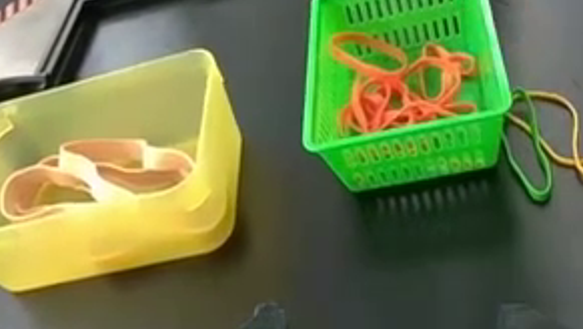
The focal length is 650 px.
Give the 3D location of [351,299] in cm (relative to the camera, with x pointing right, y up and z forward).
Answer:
(3.3, -7.4, 35.1)

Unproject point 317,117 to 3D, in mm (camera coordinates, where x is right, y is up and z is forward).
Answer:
(16, 27, 392)

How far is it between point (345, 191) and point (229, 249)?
0.265 ft

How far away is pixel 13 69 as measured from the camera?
2.550 m

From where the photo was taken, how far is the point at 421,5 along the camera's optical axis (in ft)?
1.492

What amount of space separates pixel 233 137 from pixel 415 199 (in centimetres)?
13.1

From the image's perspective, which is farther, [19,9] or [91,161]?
[19,9]

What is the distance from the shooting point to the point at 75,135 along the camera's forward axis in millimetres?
486

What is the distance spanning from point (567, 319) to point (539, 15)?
24.2 centimetres

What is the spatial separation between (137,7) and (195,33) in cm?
10.2

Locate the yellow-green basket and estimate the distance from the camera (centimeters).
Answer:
[95,175], 44.4 centimeters

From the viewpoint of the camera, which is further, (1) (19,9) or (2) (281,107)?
(1) (19,9)

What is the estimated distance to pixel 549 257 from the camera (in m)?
0.326

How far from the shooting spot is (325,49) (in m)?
0.438

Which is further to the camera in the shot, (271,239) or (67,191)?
(67,191)

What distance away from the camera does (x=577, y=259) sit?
1.049 feet

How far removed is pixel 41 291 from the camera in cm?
43.9

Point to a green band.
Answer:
[543,189]

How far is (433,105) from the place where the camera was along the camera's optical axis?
0.409 meters

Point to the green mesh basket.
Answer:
(411, 91)
